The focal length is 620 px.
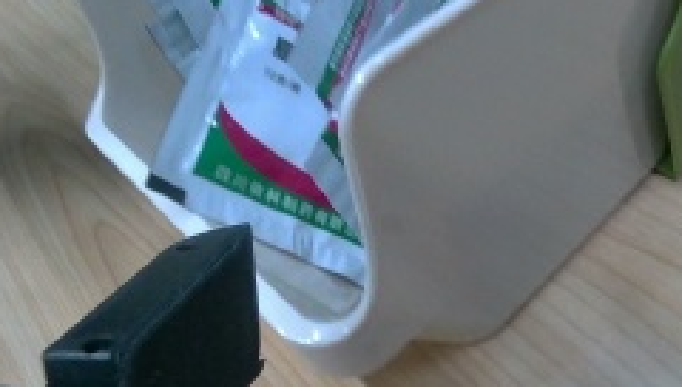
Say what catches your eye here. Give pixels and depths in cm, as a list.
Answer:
- white plastic open-topped bin [507, 149]: 13.4 cm
- silver foil sachets [265, 160]: 18.0 cm

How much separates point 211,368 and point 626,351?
5.29 inches

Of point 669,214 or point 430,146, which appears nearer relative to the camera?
point 430,146

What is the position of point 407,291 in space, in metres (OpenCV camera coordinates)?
(0.015, 0.022, 0.134)

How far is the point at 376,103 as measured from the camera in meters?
0.100

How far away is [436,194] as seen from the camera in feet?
0.406

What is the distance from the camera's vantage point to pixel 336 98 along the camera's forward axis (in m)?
0.188

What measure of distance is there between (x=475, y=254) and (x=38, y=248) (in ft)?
0.608

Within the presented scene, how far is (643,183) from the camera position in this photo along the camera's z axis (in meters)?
0.209

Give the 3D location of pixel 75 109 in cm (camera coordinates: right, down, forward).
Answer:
(-12.7, -4.0, 32.6)

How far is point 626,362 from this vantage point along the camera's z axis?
165 mm

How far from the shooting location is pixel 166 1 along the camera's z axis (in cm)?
20.0

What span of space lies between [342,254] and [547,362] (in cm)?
6.8

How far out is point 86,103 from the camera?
0.326 m

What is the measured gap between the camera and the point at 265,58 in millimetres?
188

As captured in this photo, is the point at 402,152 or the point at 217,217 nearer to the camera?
the point at 402,152

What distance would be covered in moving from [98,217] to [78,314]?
0.157ft
